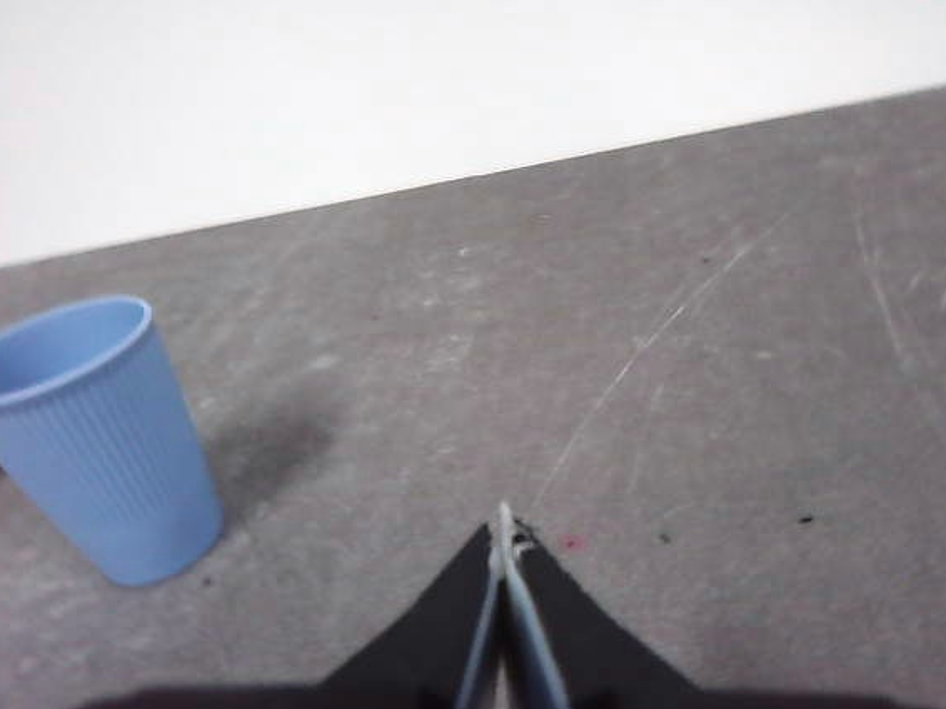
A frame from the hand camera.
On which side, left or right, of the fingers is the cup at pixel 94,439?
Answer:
left
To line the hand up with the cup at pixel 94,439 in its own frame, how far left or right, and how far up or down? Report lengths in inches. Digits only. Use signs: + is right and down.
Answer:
(-6.0, 1.7)
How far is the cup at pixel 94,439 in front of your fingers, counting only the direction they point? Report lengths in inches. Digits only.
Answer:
5.6
